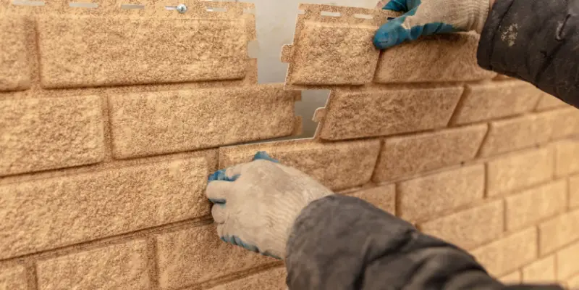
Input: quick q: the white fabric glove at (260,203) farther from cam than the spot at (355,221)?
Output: Yes
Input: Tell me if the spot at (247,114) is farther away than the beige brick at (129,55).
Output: Yes
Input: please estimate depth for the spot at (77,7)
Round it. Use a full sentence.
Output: The estimated depth of the spot at (77,7) from the camera is 63 cm.
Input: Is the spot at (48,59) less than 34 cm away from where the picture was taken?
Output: No
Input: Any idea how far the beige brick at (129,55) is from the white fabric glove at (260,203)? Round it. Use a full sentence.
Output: Measured point to point, the beige brick at (129,55) and the white fabric glove at (260,203) are 23 cm apart.
